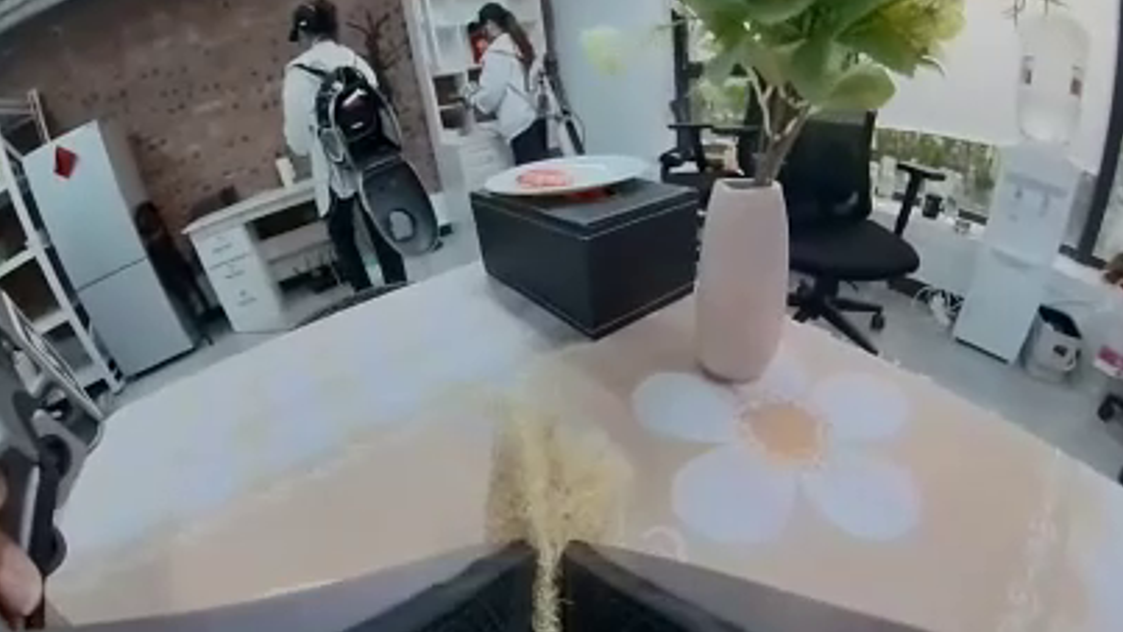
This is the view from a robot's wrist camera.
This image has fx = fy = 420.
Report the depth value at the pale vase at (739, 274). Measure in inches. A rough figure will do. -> About 9 inches.
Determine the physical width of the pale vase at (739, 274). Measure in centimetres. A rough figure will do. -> About 5 centimetres.
